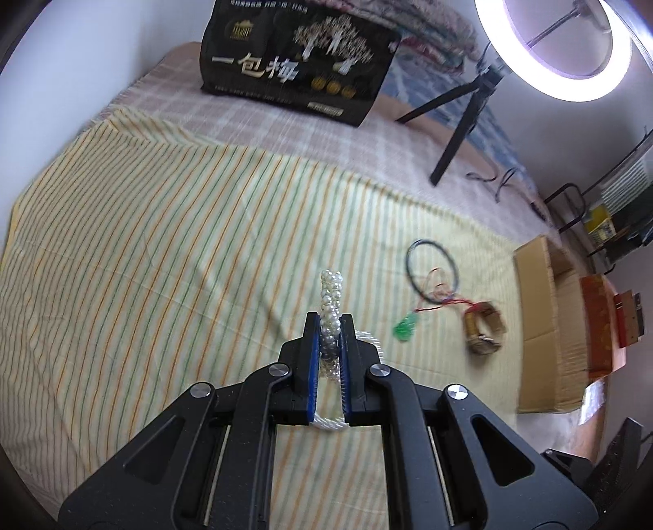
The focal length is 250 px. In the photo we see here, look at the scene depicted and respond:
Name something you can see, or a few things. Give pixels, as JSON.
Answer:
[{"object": "strand", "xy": [331, 314]}]

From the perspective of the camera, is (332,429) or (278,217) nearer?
(332,429)

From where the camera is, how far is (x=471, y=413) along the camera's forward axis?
4.9 centimetres

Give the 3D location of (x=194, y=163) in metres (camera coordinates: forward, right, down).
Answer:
(0.200, -0.124, -0.088)

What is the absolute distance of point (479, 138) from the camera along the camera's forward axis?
548mm

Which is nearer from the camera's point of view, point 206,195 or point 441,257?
point 206,195

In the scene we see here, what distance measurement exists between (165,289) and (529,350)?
1.305ft

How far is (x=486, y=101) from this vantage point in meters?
0.245

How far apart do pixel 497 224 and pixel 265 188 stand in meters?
0.354

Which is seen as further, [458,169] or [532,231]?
[532,231]

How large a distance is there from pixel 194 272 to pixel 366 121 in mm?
309

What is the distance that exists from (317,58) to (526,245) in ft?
1.272

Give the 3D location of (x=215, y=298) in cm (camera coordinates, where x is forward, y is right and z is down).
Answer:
(16.4, -7.9, 2.9)

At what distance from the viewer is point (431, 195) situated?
0.298 m

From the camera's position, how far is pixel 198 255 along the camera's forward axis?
17.0 cm

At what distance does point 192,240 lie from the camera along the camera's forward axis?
173 mm

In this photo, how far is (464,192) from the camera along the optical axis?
33.8 centimetres

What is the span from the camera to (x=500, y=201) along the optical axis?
0.385m
